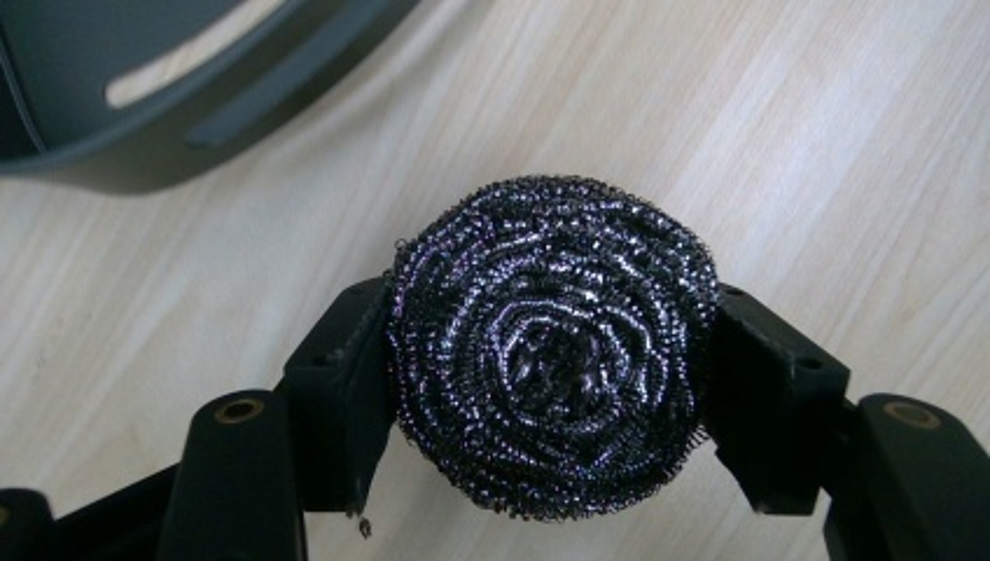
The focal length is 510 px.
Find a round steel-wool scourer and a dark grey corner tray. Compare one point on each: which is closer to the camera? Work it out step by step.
Round steel-wool scourer: at (554, 300), depth ≈ 7.8 cm
Dark grey corner tray: at (138, 146), depth ≈ 11.4 cm
Depths: 7.8 < 11.4
Closer to the camera: round steel-wool scourer
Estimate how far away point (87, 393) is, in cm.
15.3
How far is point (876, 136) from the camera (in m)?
0.145
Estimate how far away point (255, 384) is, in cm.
15.2
